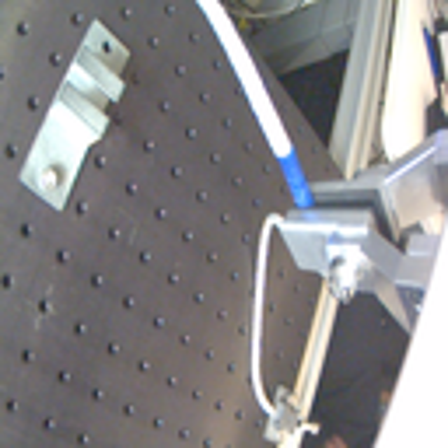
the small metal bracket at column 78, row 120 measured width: 1.2 inches
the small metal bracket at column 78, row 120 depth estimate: 7.2 inches
